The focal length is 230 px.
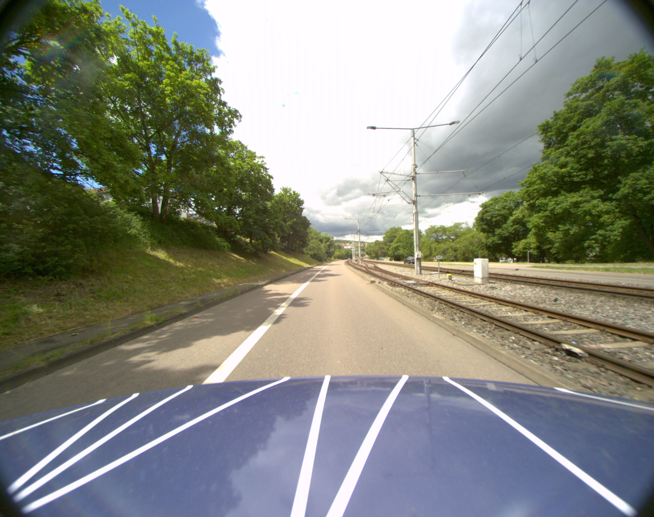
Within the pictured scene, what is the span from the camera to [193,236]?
19025 millimetres

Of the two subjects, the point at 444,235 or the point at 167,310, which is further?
the point at 444,235

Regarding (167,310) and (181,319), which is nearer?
(181,319)

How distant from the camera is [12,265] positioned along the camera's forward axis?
542cm

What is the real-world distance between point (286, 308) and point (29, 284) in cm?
682

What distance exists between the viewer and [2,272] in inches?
217

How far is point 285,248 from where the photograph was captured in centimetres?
5194

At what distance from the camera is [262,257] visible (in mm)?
30033

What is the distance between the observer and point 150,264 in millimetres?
10822

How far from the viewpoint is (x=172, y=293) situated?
9052mm

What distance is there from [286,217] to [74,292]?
1868 inches

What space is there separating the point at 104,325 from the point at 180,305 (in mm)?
2488

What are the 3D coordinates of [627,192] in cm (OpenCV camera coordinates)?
(2210, -502, 1697)

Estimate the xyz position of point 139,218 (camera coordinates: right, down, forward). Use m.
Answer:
(-11.44, -2.55, 13.95)

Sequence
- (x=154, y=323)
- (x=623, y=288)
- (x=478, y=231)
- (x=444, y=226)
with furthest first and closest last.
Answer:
1. (x=444, y=226)
2. (x=478, y=231)
3. (x=623, y=288)
4. (x=154, y=323)

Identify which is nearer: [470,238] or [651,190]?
[651,190]

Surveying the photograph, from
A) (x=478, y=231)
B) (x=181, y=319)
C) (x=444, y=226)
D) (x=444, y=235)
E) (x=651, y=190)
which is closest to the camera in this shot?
(x=181, y=319)

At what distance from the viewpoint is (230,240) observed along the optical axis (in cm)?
2583

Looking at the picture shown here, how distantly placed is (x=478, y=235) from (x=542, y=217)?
30870 mm

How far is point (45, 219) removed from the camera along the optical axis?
635 cm

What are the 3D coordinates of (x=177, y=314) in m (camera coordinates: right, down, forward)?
(-4.40, 1.56, 6.69)

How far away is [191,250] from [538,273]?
25448 millimetres

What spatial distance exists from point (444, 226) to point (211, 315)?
59.2 meters
